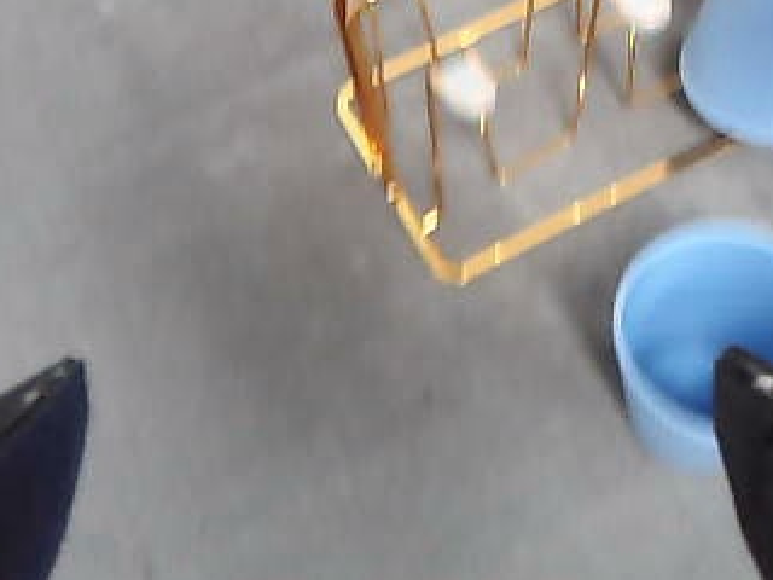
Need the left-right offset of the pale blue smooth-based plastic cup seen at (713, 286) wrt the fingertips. 12.8 cm right
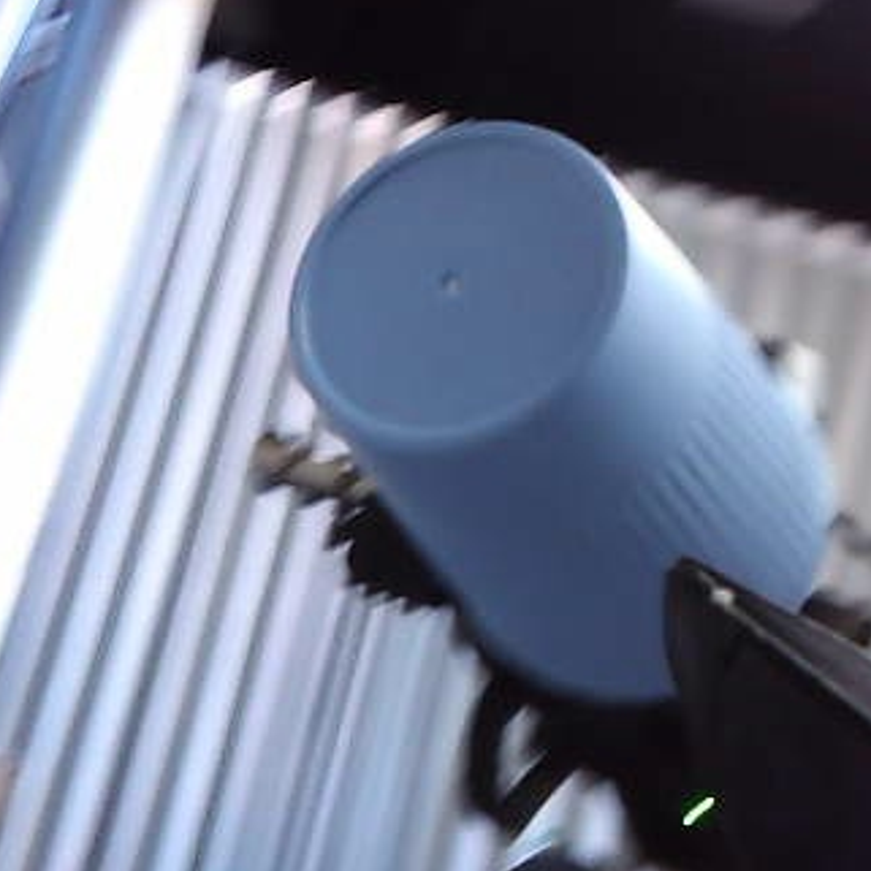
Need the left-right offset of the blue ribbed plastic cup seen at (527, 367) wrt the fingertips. 3.8 cm right
